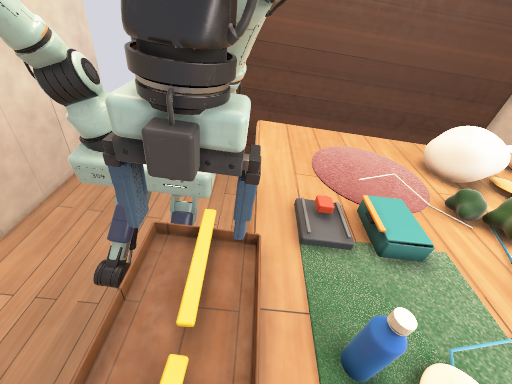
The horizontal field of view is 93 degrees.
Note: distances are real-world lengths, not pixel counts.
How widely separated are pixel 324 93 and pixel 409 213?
1.28m

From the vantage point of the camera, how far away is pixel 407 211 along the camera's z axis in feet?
1.95

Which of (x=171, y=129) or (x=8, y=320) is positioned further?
(x=8, y=320)

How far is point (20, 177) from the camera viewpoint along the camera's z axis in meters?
1.35

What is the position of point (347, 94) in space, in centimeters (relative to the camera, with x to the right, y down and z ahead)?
(61.9, -66.0, 165.0)

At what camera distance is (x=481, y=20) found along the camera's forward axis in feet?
4.54

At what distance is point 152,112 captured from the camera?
16.0 cm

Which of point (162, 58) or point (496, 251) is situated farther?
point (496, 251)

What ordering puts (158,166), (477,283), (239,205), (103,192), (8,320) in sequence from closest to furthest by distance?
(158,166), (239,205), (477,283), (8,320), (103,192)

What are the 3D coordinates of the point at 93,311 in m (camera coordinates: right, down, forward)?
(-0.710, 0.522, 1.065)

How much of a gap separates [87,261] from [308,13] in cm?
180.2

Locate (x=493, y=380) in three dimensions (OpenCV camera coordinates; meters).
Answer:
(0.363, 0.288, 0.373)

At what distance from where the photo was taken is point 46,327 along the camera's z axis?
993 millimetres

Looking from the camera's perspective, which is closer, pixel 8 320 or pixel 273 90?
pixel 8 320

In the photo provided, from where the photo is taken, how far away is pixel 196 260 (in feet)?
1.37

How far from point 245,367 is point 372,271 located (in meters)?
0.31

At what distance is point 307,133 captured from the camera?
104.1 cm

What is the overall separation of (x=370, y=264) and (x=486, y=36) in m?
1.79

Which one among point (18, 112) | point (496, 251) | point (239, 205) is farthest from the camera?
point (18, 112)

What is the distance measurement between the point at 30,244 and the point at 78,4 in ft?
5.08

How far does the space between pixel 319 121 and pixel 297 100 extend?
0.750 ft

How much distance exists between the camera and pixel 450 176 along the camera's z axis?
840mm

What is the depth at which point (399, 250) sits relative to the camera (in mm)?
523
